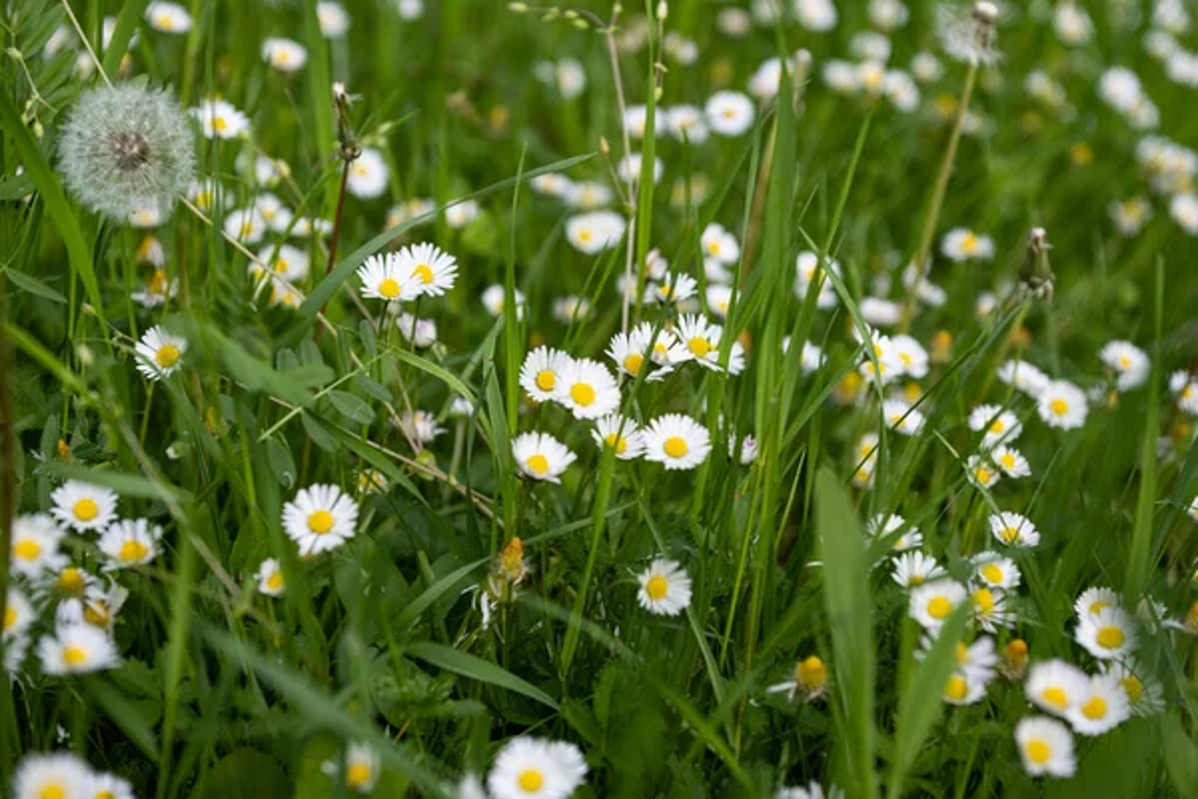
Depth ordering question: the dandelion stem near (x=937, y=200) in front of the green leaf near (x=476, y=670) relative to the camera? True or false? false
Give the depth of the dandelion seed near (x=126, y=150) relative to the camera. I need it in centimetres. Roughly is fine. 58 cm.
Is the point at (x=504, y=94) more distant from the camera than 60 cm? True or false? true
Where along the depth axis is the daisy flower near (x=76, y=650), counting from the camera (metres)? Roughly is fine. The depth is 0.52 m.
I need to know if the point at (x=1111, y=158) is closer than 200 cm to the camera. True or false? true
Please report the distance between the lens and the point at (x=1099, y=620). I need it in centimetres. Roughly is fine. About 57 cm from the camera.
